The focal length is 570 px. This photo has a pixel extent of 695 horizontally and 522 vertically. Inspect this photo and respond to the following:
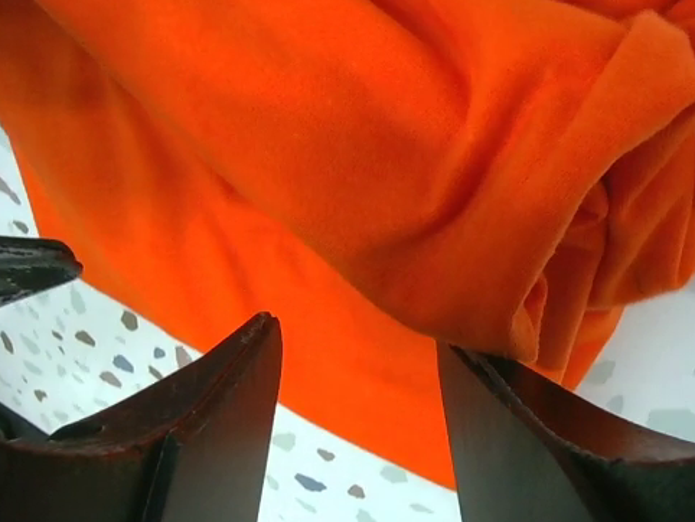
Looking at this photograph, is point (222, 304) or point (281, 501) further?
point (281, 501)

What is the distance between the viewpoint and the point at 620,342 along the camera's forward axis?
6.86 inches

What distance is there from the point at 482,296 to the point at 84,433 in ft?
0.220

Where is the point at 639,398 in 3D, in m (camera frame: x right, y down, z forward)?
(0.095, 0.045, 0.181)

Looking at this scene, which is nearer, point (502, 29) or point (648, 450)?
point (648, 450)

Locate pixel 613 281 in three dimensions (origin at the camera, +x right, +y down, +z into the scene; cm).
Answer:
(5.6, 0.4, 11.7)

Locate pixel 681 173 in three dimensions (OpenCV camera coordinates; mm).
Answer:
(60, -16, 100)

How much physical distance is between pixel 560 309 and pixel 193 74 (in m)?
0.094

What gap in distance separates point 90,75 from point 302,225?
0.113 m

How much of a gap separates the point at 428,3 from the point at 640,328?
0.383 ft

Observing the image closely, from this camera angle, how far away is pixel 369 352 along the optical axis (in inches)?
7.77

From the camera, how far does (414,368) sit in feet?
0.631

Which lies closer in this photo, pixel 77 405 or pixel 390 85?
pixel 390 85

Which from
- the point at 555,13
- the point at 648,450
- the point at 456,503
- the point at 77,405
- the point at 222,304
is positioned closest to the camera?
the point at 648,450

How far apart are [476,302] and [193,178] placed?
12.6cm

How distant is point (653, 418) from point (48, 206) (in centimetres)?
24.5

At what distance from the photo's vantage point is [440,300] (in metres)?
0.108

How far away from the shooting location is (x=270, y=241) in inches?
7.69

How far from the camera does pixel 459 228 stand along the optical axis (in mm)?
103

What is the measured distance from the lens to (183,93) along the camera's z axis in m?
0.127

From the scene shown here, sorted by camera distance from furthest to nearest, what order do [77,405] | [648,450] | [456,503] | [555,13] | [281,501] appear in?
[77,405] > [281,501] > [456,503] > [555,13] > [648,450]

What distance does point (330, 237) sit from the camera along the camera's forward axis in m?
0.117

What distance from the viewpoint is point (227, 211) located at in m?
0.198
